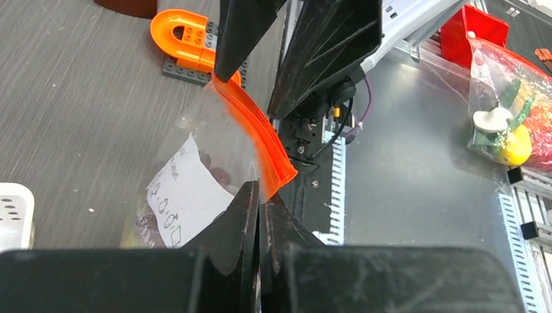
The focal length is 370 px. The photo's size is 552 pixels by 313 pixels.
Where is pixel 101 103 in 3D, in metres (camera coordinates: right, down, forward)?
(-0.229, -0.069, 0.468)

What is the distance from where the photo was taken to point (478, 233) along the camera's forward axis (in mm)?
643

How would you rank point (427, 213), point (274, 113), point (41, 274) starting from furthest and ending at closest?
point (427, 213) > point (274, 113) > point (41, 274)

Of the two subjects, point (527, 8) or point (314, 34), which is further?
point (527, 8)

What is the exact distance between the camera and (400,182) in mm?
622

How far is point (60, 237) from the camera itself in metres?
0.385

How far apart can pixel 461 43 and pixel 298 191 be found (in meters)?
0.567

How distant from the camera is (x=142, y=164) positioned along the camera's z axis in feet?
1.494

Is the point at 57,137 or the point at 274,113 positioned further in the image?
the point at 57,137

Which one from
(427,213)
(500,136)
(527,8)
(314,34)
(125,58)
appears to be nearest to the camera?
(314,34)

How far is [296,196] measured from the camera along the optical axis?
1.731 ft

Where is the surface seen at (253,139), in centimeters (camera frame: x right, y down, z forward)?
(-1.0, -0.8, 16.5)

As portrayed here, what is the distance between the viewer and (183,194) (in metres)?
0.200

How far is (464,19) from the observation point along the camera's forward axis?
0.817m

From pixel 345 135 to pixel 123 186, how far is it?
14.09 inches

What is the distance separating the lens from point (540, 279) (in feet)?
2.150

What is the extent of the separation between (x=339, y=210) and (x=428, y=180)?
21.0 cm

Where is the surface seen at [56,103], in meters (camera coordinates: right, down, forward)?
(-0.276, -0.067, 0.444)

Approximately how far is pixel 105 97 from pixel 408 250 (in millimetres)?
507

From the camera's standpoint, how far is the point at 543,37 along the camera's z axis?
9.815ft

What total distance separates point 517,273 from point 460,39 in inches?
19.56

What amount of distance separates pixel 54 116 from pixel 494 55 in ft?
2.701
